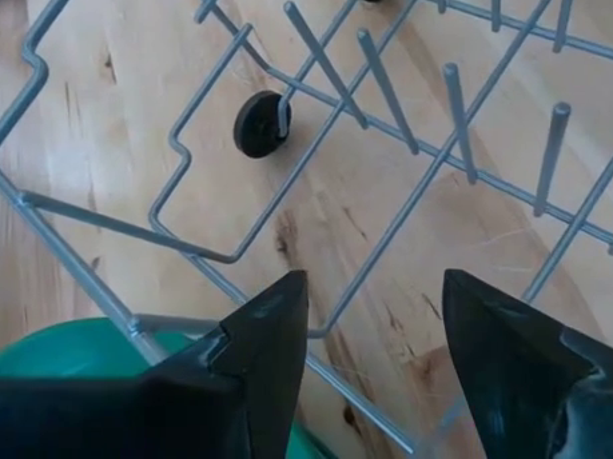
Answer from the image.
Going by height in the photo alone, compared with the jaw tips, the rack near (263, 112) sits higher.
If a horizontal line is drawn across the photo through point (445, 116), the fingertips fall below it.
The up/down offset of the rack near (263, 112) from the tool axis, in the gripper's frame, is 20 millimeters up.
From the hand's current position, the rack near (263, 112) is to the left.
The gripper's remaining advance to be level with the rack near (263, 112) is 187 millimeters.
